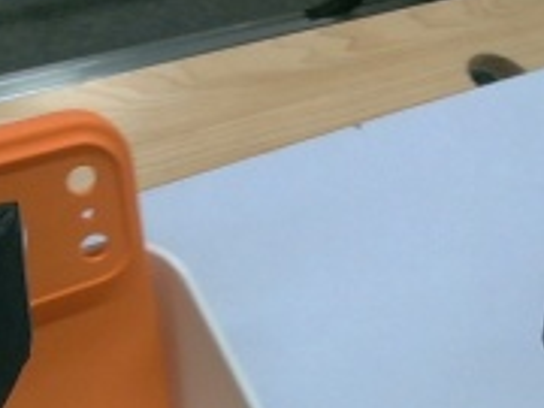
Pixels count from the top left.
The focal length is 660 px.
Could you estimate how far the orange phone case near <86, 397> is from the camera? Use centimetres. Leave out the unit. 19.7
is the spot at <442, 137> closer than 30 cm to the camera no
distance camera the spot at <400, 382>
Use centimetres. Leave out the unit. 30.1
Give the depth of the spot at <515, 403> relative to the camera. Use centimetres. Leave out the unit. 30.7
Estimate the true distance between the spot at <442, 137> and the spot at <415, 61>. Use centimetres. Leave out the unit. 9.5
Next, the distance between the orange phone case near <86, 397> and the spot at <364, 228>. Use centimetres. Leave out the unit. 19.1
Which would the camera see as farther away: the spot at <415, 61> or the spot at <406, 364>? spot at <415, 61>
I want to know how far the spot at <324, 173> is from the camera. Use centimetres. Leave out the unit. 36.5
